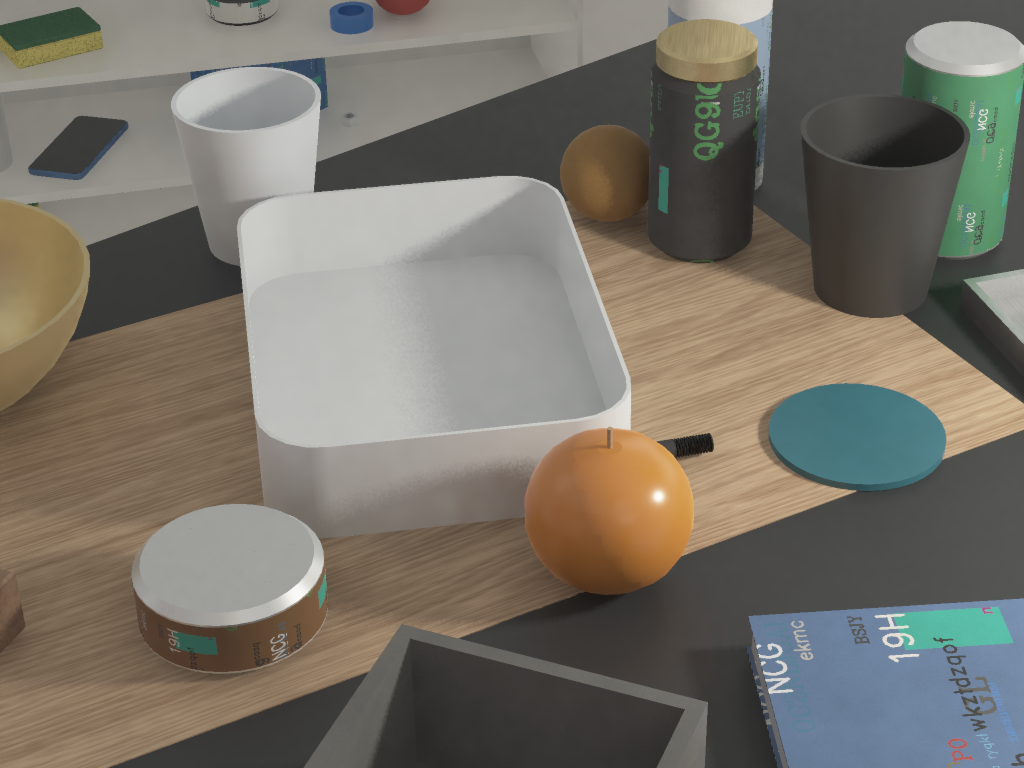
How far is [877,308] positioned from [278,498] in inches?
14.14

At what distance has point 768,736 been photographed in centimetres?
87.1

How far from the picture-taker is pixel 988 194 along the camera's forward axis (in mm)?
1169

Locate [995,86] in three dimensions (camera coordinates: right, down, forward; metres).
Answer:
(0.263, -0.162, 1.131)

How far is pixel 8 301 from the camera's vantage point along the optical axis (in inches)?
44.55

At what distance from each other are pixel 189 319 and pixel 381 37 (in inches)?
52.70

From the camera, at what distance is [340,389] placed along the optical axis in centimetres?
108.6

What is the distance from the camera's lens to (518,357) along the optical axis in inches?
43.66

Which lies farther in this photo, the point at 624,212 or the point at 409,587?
the point at 624,212

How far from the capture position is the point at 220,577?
908 mm

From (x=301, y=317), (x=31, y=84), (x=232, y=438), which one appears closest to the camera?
(x=232, y=438)

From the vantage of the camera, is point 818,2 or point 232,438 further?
point 818,2

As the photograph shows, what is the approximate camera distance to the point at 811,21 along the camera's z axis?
1472 mm

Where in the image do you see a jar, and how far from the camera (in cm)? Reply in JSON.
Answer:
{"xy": [703, 140], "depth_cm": 114.4}

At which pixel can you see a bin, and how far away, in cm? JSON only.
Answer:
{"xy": [420, 350], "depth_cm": 111.6}

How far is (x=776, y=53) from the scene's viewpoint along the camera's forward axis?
1.43 meters

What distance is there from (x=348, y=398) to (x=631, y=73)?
1.399 feet

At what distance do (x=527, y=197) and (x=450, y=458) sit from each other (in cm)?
25.1

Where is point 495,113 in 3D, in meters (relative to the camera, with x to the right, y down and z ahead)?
(-0.011, -0.177, 1.360)
